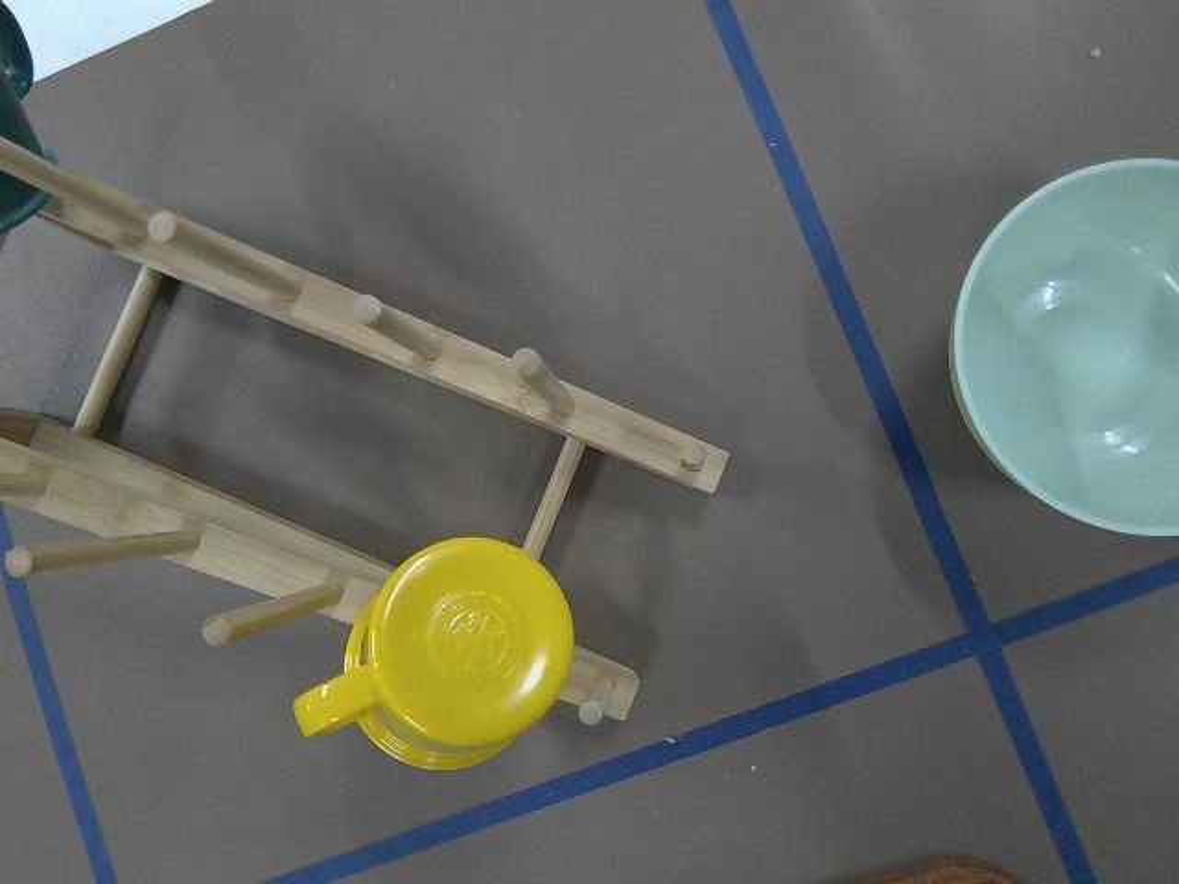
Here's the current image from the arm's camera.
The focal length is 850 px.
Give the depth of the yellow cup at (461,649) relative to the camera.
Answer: 27.0 cm
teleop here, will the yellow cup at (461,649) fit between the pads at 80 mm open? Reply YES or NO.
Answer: YES
